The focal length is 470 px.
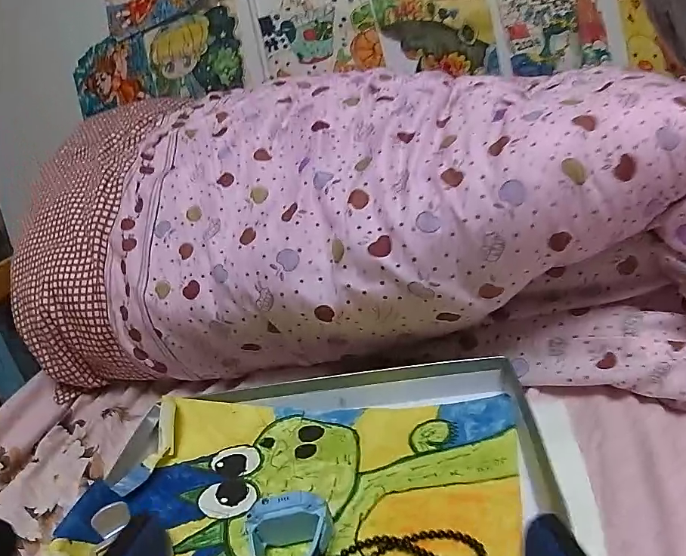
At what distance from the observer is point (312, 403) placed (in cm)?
42.1

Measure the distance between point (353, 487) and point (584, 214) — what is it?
10.58 inches

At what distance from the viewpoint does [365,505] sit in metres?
0.30

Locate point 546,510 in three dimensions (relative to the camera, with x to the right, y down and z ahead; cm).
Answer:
(13.3, 14.3, 25.0)

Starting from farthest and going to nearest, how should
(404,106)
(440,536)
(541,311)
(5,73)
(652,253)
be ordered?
(5,73) > (404,106) > (541,311) > (652,253) > (440,536)

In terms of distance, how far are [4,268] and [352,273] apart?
24.60 inches

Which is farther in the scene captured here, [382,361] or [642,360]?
[382,361]

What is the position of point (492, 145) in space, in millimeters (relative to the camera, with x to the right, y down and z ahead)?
(114, -108, 340)

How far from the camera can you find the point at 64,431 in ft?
1.61

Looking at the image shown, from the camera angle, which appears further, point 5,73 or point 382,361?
point 5,73

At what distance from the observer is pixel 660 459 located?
0.27 metres

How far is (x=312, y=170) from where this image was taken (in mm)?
413

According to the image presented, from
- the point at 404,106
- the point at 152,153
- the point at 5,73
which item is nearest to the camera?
the point at 404,106

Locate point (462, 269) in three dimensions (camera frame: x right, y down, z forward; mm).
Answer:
(90, -8, 345)

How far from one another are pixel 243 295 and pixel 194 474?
168 mm

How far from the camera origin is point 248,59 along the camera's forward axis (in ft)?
3.42

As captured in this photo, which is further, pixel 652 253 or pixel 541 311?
pixel 541 311

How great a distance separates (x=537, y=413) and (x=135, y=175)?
51.2 centimetres

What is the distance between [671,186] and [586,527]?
251 millimetres

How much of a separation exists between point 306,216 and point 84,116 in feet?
3.62

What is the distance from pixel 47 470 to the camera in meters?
0.42

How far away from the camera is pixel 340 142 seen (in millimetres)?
428

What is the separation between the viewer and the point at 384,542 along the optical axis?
264 millimetres
